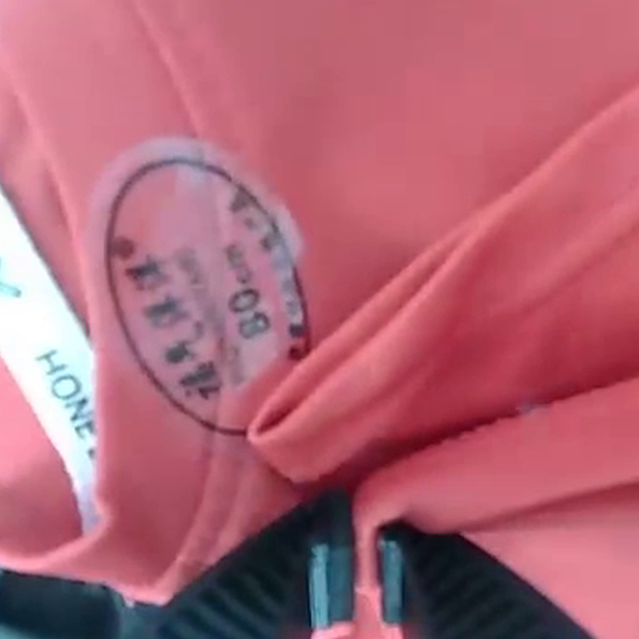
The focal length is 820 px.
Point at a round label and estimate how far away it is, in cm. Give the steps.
Pixel: (201, 246)
Endpoints: (109, 209), (294, 360)
Size in pixels = sqrt((294 - 109)^2 + (360 - 209)^2) = 239 px
Physical size ≈ 2.8 cm
Distance = focal length * physical size / size in pixels = 820 * 2.8 / 239 = 9.6 cm
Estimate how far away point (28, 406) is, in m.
0.099
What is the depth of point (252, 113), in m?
0.096
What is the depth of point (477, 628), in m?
0.100
